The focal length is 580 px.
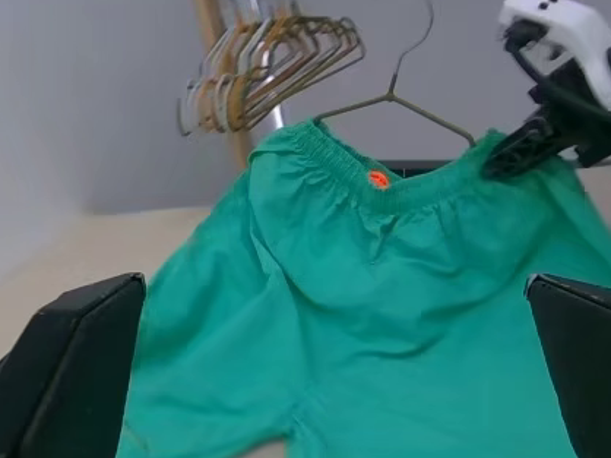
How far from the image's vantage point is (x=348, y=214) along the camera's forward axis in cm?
47.3

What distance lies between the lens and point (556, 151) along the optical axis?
0.400 meters

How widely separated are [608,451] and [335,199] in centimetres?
39.8

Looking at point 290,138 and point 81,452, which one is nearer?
point 81,452

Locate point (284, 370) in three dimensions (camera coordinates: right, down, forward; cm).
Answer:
(-1.6, 10.7, 42.8)

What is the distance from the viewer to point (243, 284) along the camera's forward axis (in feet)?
1.560

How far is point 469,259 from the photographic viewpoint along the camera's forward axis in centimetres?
44.2

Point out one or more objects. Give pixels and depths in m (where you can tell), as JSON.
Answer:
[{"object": "thin olive wire hanger", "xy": [391, 95]}, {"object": "small orange tag", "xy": [376, 177], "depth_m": 0.469}]

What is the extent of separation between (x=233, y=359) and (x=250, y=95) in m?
0.367

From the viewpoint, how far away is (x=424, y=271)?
44.8 cm

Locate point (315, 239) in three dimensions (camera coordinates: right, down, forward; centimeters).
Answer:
(0.7, 0.9, 47.5)

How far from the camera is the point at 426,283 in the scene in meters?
0.446

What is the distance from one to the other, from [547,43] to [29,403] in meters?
0.386

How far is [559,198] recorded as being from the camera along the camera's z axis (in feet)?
1.351

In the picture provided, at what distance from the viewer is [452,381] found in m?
0.398

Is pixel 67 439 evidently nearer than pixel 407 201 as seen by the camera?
Yes

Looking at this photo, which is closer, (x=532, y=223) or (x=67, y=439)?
(x=67, y=439)

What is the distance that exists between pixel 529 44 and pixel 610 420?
35.4 cm
